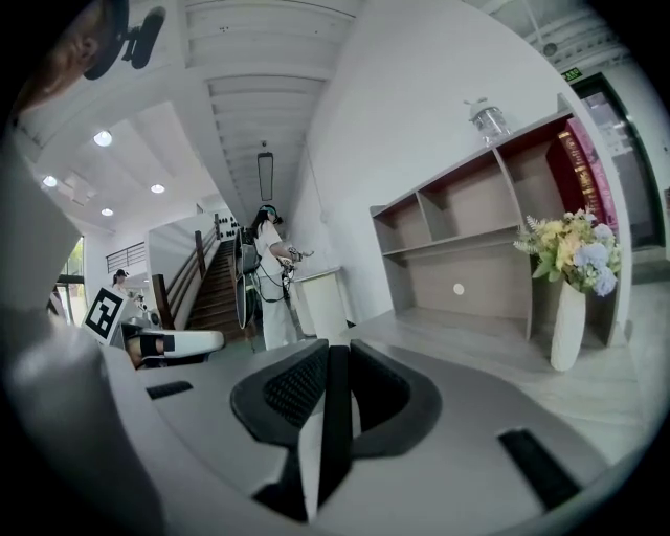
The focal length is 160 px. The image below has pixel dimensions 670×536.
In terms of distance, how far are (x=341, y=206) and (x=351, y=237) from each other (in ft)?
0.98

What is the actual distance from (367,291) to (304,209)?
1880mm

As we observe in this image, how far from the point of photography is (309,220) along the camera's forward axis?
2.38 meters

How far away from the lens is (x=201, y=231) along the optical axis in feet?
13.46

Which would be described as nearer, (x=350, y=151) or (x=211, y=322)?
(x=350, y=151)

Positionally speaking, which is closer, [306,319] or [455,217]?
[455,217]

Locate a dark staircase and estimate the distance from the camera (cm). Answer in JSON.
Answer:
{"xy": [209, 299], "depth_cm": 297.4}

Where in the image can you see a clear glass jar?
[487, 117]

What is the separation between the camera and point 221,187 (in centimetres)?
212.7

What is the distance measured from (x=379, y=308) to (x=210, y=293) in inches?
152.84

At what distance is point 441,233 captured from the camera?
0.56m

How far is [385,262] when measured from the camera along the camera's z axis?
0.82 metres

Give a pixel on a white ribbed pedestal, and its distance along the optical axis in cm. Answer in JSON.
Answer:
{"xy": [326, 303], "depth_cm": 124.7}

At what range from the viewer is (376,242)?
1.06 meters

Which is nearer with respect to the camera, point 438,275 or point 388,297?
point 438,275

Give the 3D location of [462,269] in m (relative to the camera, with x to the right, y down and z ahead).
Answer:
(0.509, 0.017, 0.557)

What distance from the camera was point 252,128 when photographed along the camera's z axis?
142.2cm

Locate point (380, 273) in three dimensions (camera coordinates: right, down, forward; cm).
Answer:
(29.6, 5.9, 109.7)

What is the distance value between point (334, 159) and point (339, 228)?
2.149 feet

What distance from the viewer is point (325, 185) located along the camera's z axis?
160.3 centimetres
